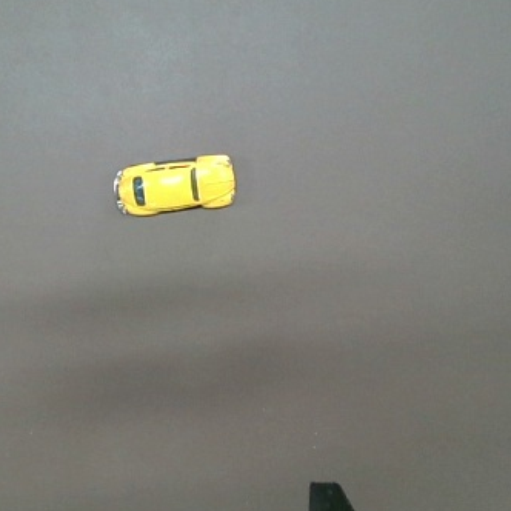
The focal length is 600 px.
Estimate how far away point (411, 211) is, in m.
0.568
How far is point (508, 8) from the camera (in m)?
0.533
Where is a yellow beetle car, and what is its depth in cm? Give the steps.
Location: (148, 190)
Endpoints: (114, 192), (235, 179)
Size in pixels = sqrt((235 - 114)**2 + (192 - 179)**2) = 122 px
Physical size ~ 11.0 cm
Depth = focal length * physical size / size in pixels = 600 * 11.0 / 122 = 54.1 cm
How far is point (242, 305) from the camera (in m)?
0.583
